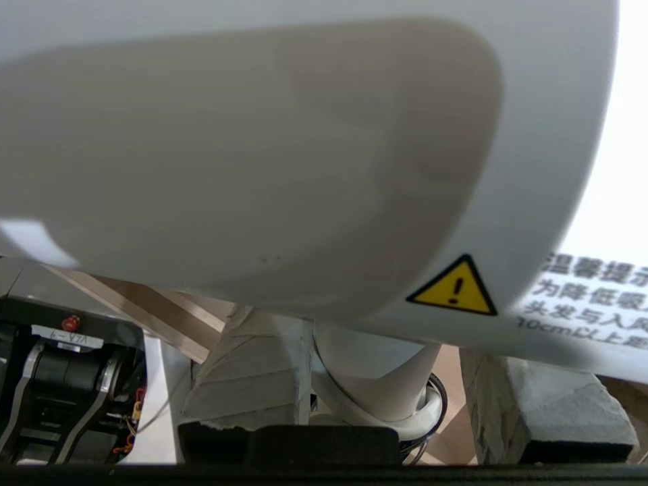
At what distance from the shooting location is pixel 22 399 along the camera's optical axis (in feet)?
2.497

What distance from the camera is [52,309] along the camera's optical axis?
2.426 feet

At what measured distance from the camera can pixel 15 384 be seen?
2.488 ft

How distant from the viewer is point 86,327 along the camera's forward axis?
2.455ft

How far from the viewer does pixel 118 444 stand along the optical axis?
0.816 metres

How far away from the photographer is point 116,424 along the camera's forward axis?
814mm

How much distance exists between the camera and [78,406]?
0.785 metres

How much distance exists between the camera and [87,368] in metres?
0.769

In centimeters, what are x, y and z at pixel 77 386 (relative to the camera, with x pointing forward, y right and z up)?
(77.2, -42.8, -25.0)

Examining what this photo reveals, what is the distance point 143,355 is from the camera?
2.630 ft

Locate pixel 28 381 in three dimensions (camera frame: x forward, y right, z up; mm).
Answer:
(759, -502, -235)
